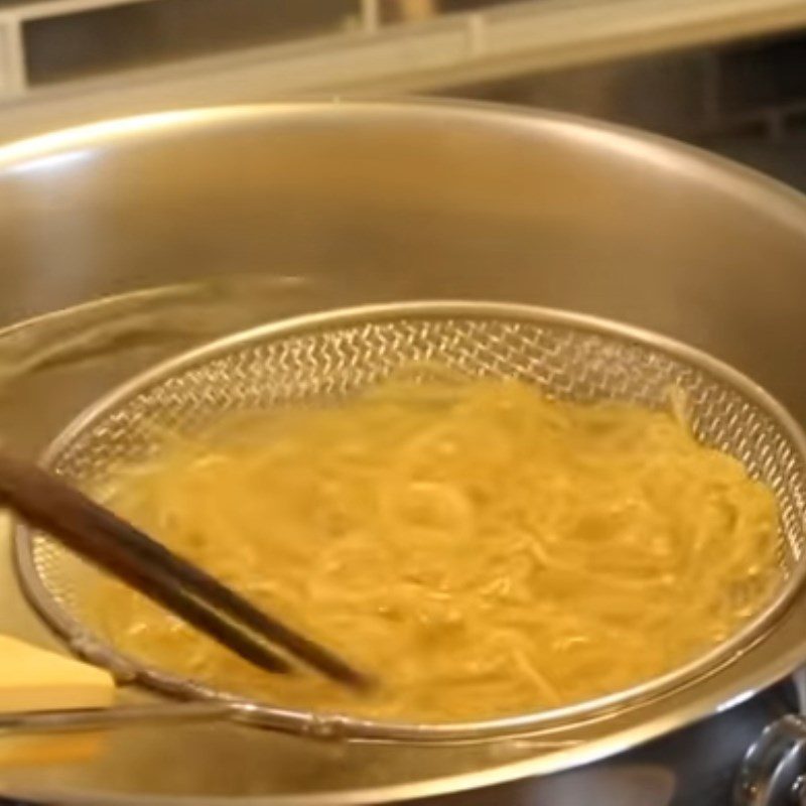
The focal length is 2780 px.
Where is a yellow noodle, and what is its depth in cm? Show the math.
Pixel: (458, 543)
Edges: (106, 583), (771, 548)
Span in the image = √((771 - 106)² + (583 - 548)²) = 666 px
True span ≈ 17.5 cm
Depth = focal length × true span / span in the image = 2780 × 17.5 / 666 = 73.0 cm
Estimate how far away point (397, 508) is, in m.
0.75
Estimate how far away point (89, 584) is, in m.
0.71
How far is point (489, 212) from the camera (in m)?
0.80
